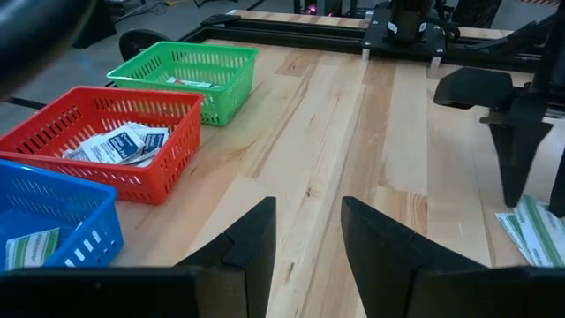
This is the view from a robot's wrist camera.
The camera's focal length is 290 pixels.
Question: Copying the photo's arrangement of the pale-green strip at (550, 250) and the green-printed packet at (30, 248) onto a shelf, which side would the green-printed packet at (30, 248) occupy, left or right?
Options: right | left
Answer: left

Question: With the least rotation, the arm should get the green-printed packet at (30, 248) off the edge of the image. Should the camera yaw right or left?
Options: left | right
Answer: right

